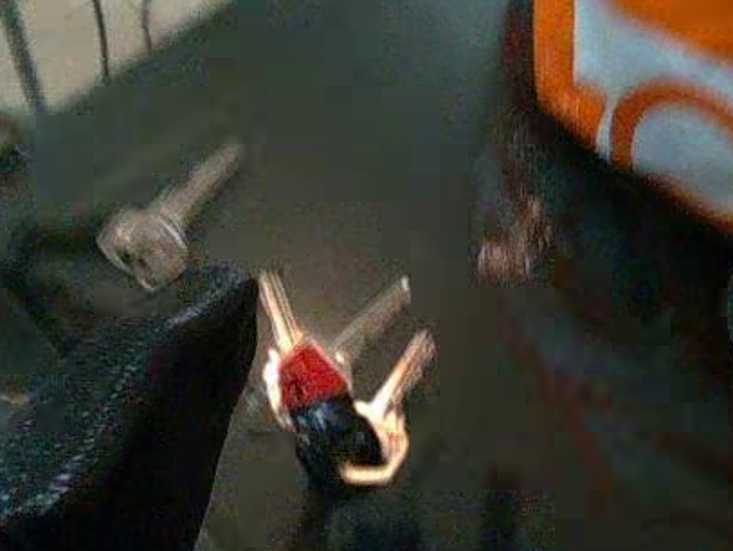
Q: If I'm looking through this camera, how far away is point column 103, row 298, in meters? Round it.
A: 0.23 meters or so.
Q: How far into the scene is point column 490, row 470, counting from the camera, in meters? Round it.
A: Its depth is about 0.21 meters.
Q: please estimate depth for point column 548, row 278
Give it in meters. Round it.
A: Somewhere near 0.23 meters.
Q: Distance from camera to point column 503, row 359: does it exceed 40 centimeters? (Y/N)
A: N
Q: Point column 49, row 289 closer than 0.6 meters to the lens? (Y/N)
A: Y
